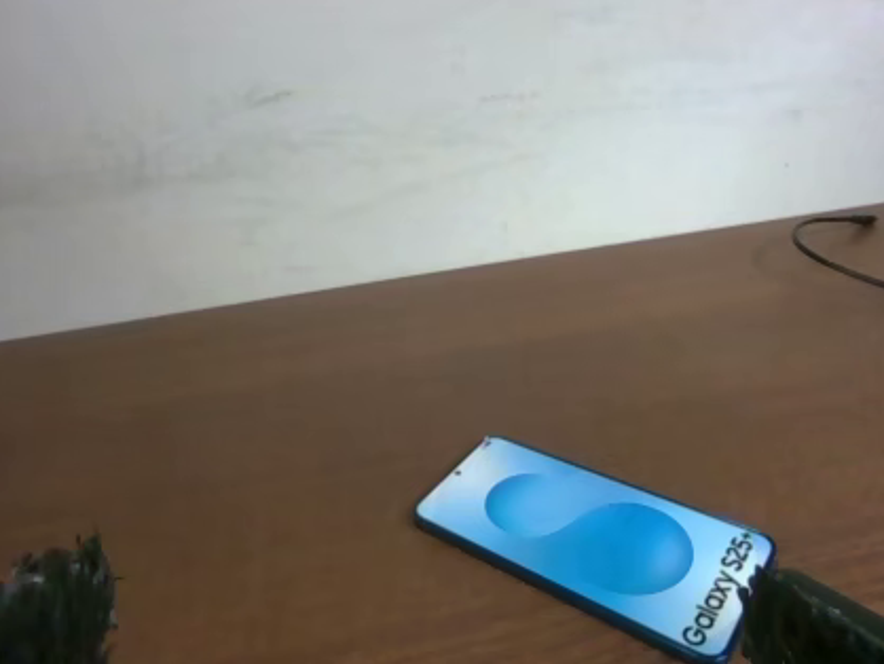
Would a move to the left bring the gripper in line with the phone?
nope
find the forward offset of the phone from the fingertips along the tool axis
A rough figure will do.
about 172 millimeters
